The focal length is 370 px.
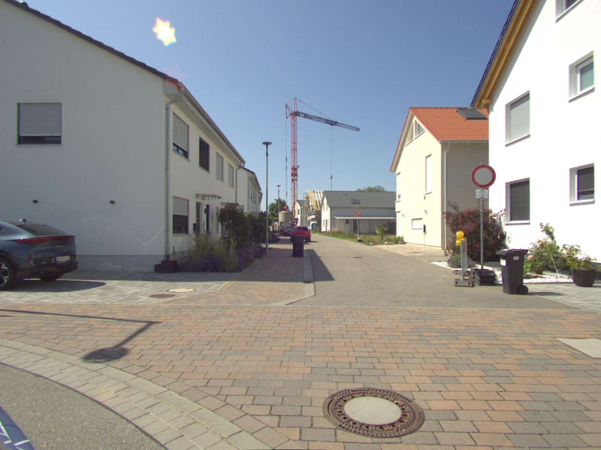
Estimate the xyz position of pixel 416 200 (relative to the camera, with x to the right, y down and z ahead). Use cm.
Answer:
(760, -159, 2490)

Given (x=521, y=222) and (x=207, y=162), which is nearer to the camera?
(x=521, y=222)

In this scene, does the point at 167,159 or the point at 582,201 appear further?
the point at 167,159

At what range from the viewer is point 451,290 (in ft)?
28.3

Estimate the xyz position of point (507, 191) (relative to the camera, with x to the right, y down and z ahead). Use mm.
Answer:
(7656, -1195, 14119)

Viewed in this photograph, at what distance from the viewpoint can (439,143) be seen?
67.8 ft

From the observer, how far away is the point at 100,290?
842 centimetres

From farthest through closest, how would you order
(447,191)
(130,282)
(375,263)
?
(447,191), (375,263), (130,282)

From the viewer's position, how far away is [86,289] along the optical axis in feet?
27.4

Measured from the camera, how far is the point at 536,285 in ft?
29.7

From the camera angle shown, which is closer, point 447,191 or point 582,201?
point 582,201

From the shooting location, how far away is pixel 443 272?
12.1 m

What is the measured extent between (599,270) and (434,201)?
42.7ft

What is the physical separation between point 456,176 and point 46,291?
62.9 ft

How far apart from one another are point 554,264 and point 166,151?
1214 cm

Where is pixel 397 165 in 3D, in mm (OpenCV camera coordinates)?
(7532, -4461, 29364)

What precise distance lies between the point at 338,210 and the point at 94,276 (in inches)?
2227

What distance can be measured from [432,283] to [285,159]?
228 ft

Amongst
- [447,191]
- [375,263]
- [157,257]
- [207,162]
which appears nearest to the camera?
[157,257]

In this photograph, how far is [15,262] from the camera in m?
8.04

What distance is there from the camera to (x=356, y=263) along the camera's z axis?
15.6 metres

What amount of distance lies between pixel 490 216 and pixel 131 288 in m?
12.9

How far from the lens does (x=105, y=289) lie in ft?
27.9
